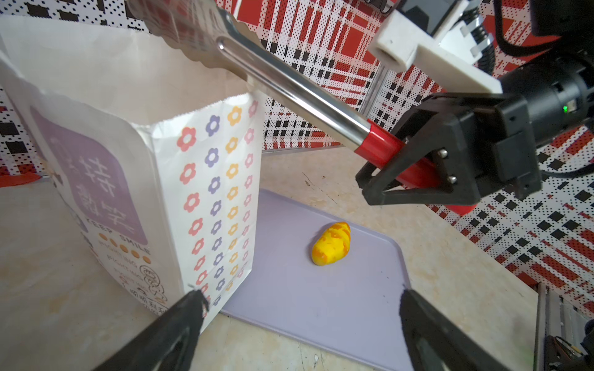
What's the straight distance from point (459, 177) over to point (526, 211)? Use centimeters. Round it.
69 cm
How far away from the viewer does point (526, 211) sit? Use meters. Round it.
0.59 m
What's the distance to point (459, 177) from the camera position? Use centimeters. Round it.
15 cm
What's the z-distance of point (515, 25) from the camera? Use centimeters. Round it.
55 cm
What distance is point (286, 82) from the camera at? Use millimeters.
148 mm
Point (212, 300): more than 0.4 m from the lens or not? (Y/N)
N
